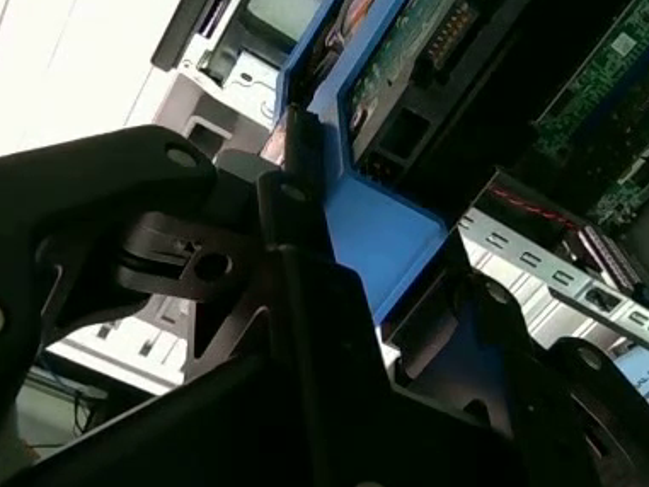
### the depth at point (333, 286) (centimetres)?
The camera is 9.4 centimetres from point (333, 286).

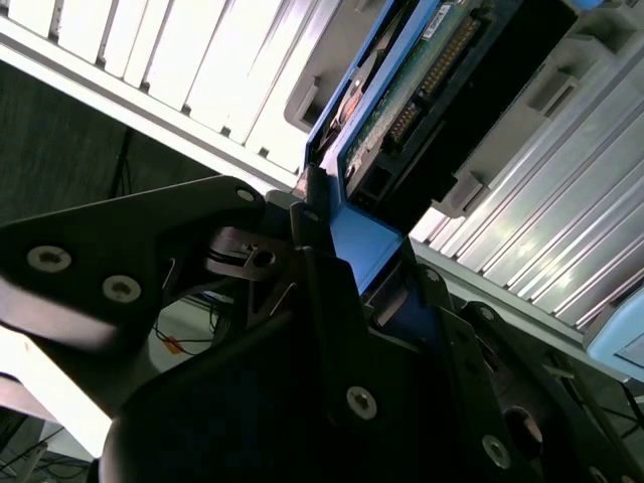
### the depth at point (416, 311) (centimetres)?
The camera is 11.0 centimetres from point (416, 311).

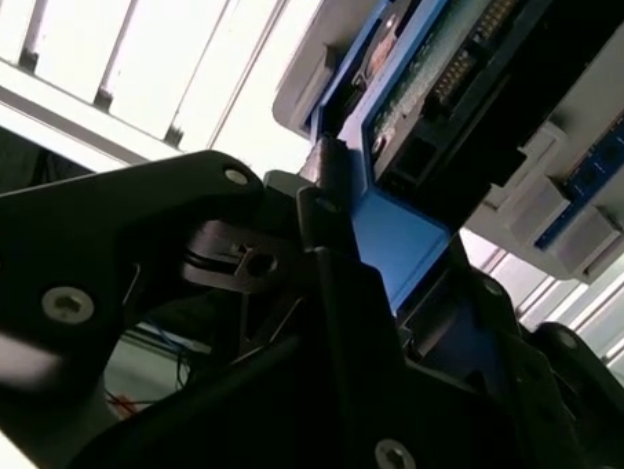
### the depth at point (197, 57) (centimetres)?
The camera is 27.4 centimetres from point (197, 57).

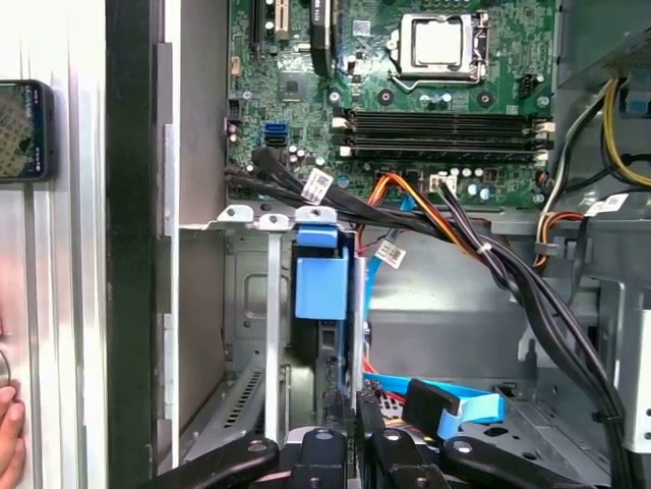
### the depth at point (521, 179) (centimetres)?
The camera is 30.5 centimetres from point (521, 179).

